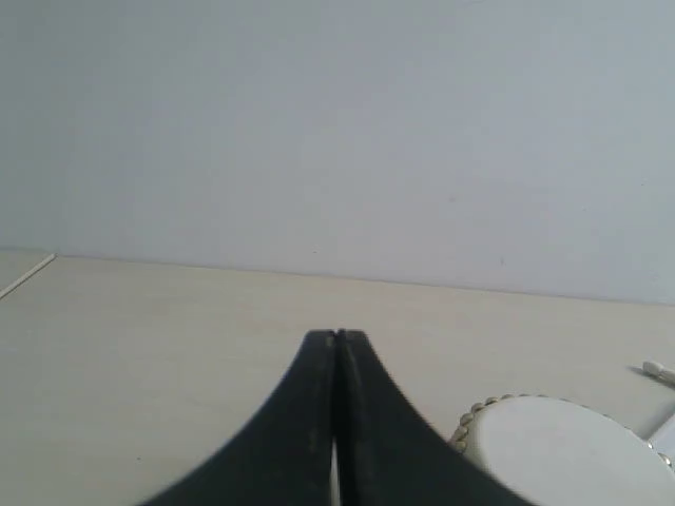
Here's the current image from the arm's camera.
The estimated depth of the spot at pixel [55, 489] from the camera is 14.1 inches.
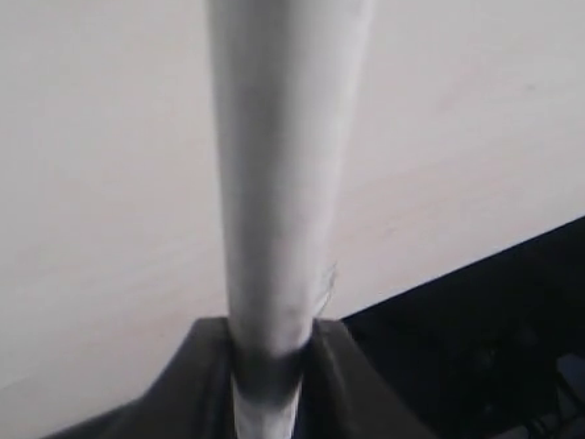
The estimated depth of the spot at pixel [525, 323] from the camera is 11.1 inches.
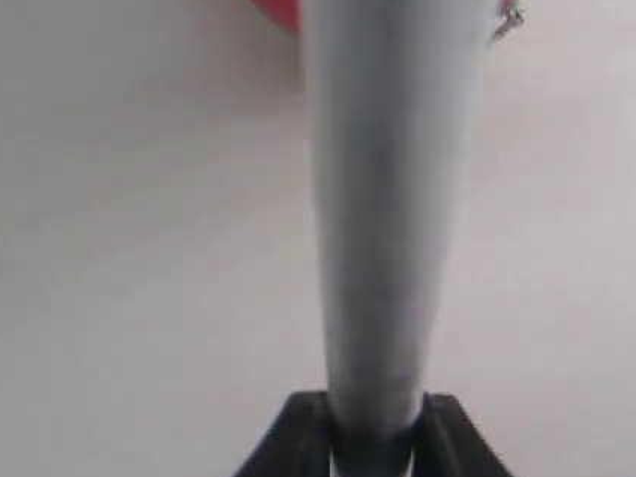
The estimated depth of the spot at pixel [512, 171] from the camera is 12.3 inches.
